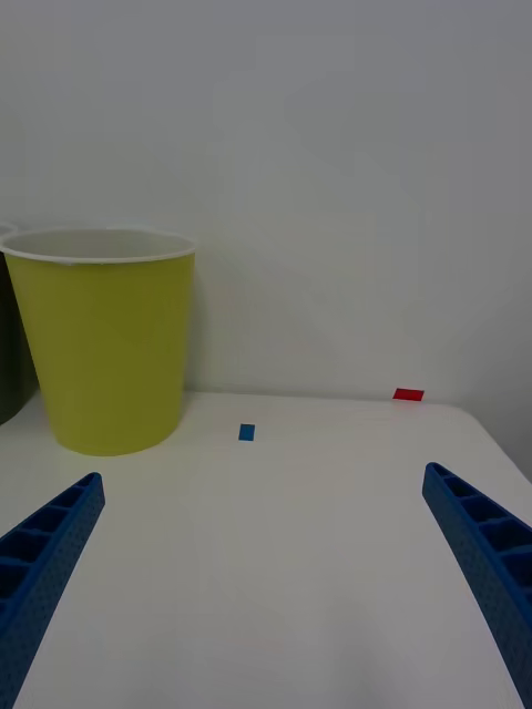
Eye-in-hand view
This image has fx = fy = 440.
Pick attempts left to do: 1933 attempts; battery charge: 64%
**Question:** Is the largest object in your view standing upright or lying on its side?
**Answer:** Standing upright

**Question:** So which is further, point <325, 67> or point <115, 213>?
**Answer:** point <115, 213>

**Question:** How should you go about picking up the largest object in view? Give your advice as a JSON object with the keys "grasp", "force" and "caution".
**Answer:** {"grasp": "pinch one side wall at the rim, with one finger inside and one outside", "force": "gentle, as the wall looks thin", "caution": "avoid knocking the dark container beside it on the left"}

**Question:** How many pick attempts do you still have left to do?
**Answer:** 1933 attempts

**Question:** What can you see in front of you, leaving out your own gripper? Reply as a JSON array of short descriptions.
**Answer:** ["yellow-green bin or cup with a white rim", "dark container with a pale rim, cut off at the left edge", "small blue square on the surface", "small red patch at the back edge of the surface", "white surface", "plain pale wall"]

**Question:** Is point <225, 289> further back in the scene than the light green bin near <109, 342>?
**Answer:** yes

